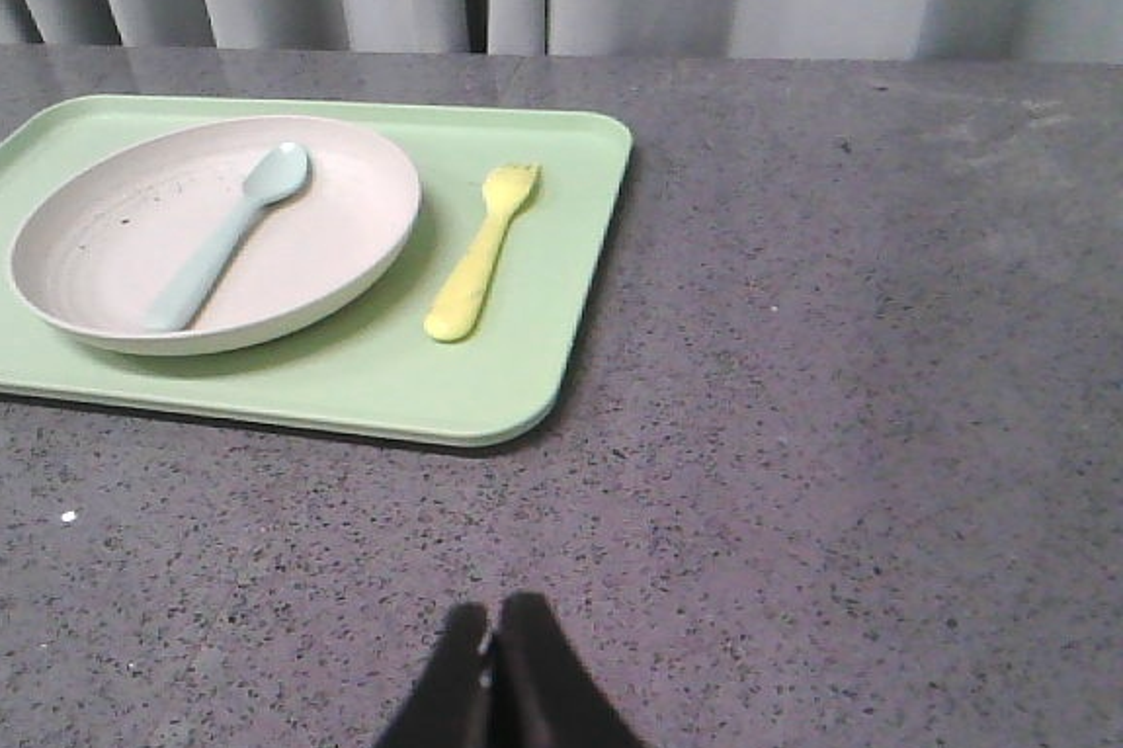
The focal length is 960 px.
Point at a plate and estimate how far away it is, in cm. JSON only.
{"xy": [110, 237], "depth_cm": 50.5}
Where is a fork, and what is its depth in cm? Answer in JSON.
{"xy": [452, 315], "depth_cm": 43.2}
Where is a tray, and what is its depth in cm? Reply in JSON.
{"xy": [356, 374], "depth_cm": 41.5}
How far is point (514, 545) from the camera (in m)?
0.341
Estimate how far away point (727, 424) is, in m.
0.376
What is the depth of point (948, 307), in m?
0.418
